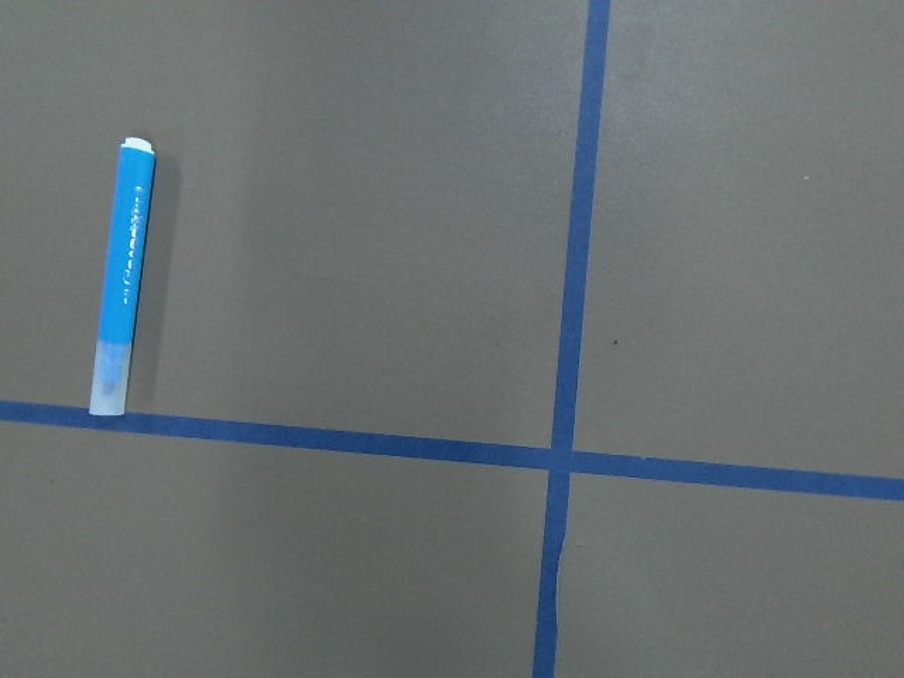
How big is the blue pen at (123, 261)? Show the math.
Actual size ≈ 13.3 cm
Endpoints: (105, 414), (139, 139)
Size in the image = √((139 - 105)² + (414 - 139)²) = 277 px
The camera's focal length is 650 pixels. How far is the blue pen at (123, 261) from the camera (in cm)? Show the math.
Depth = focal length × actual size / size in the image = 650 × 13.3 / 277 = 31.2 cm
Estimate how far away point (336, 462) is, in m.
0.313
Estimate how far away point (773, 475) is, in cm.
29.9
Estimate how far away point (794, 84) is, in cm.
30.2
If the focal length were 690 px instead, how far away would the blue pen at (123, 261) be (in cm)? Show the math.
Depth = focal length × actual size / size in the image = 690 × 13.3 / 277 = 33.1 cm
